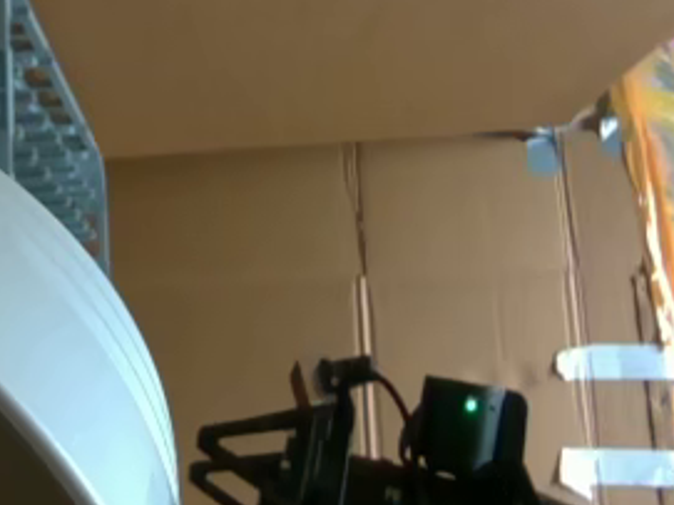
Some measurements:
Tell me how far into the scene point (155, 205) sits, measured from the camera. 118.7 cm.
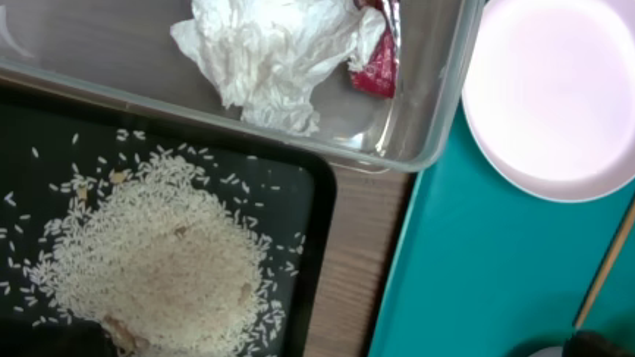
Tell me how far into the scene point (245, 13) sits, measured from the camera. 32.5 cm.
